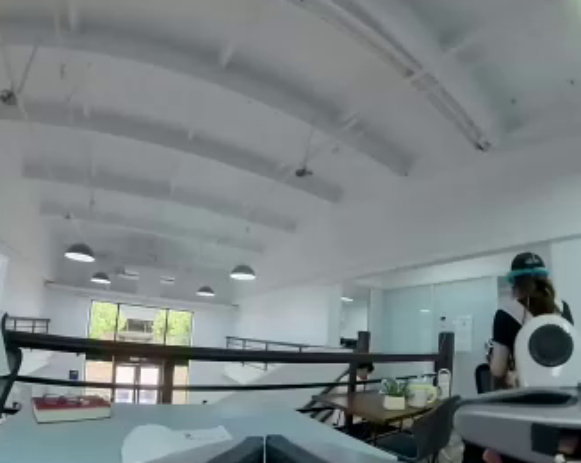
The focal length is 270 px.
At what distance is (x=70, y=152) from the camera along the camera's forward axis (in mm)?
3850

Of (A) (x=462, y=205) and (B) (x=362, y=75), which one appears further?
(A) (x=462, y=205)

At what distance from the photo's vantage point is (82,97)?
9.837 ft

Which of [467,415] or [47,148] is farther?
[47,148]

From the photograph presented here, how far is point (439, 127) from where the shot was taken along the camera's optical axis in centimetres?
339.5

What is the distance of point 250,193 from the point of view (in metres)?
5.443

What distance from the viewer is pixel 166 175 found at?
4.848m

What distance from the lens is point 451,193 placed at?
12.394 ft

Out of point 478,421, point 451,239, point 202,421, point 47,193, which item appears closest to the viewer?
point 478,421

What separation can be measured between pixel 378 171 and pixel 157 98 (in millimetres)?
3446

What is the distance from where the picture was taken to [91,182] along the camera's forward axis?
4407mm

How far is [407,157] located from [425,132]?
1.960 ft

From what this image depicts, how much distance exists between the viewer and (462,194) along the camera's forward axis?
3621 mm

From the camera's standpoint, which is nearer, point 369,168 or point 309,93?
point 309,93

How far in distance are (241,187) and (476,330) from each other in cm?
519.9

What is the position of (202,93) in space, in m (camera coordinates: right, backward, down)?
(-1.048, -3.283, -1.775)

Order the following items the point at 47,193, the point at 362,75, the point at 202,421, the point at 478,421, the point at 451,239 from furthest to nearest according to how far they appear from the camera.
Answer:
the point at 47,193
the point at 451,239
the point at 362,75
the point at 202,421
the point at 478,421

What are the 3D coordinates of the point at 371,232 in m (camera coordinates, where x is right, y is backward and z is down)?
(1.429, -4.784, -0.017)

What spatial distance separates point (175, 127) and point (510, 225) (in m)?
4.615

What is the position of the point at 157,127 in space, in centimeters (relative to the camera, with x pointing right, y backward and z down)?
(-189.1, -378.4, -162.6)

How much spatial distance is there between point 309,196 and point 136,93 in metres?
3.440

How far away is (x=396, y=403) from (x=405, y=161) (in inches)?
148.13

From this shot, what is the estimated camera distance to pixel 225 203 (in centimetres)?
574.1
